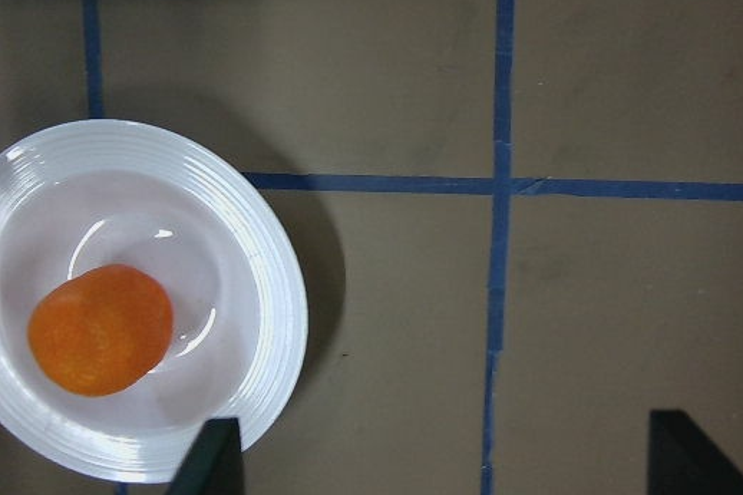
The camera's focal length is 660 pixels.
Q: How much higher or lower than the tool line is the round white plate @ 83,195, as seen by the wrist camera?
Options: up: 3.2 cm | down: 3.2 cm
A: up: 3.2 cm
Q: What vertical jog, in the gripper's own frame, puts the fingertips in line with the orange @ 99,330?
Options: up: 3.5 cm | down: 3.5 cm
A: down: 3.5 cm
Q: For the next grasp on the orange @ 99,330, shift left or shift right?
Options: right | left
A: left
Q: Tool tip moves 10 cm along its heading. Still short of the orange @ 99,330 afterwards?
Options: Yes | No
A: Yes
